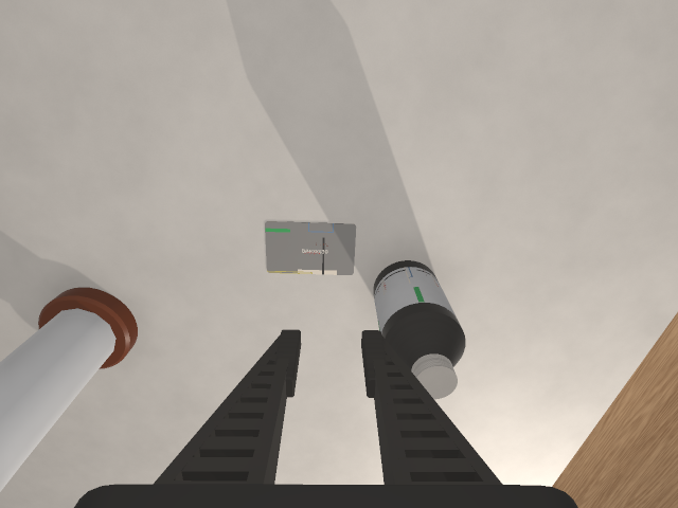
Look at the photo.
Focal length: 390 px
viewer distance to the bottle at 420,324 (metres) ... 0.292
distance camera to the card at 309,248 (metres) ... 0.374
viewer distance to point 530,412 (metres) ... 0.462
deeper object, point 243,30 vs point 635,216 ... point 635,216
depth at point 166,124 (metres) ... 0.329
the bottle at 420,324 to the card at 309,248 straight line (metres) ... 0.135
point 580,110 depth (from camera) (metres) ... 0.326
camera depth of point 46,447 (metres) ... 0.483
